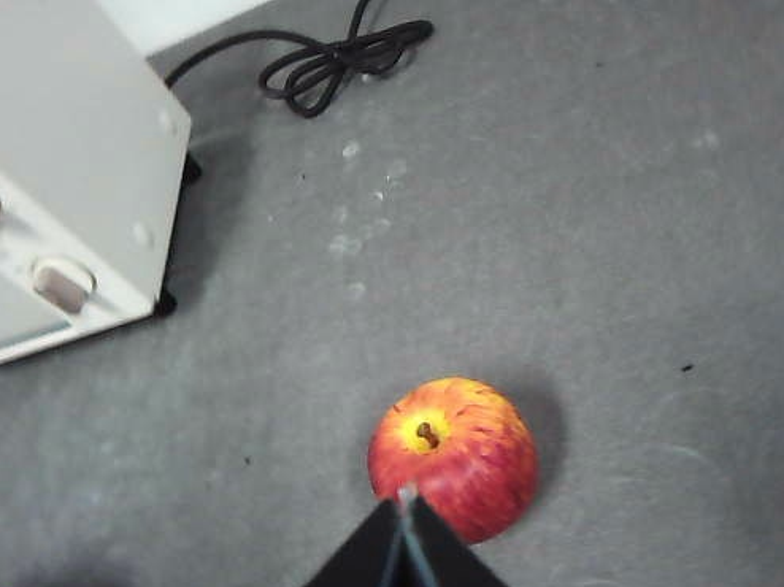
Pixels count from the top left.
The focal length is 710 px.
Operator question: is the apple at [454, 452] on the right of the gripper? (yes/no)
yes
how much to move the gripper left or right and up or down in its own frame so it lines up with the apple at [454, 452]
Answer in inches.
It's 0.8 in right and 2.6 in down.
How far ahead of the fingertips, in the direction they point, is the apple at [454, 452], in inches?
6.0 in from the fingertips.
